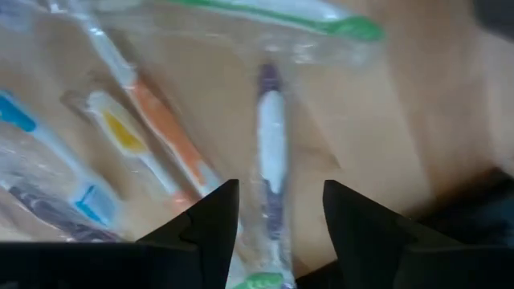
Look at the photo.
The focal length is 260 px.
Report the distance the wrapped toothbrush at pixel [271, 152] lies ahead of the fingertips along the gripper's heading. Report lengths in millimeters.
35 mm
